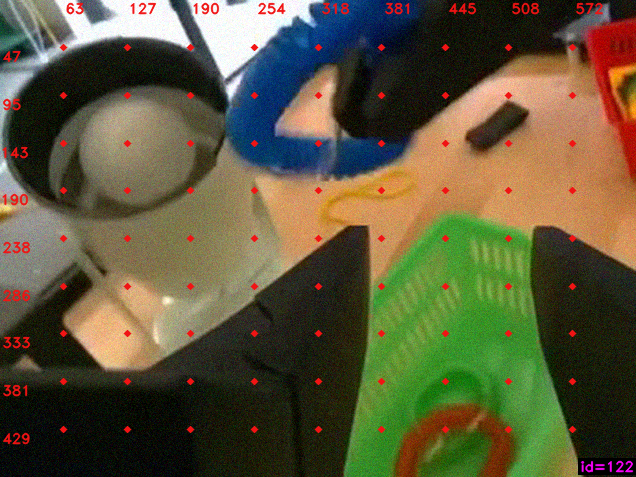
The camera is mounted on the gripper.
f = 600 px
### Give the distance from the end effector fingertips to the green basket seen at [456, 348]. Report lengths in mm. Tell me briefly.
Estimated at 243 mm.

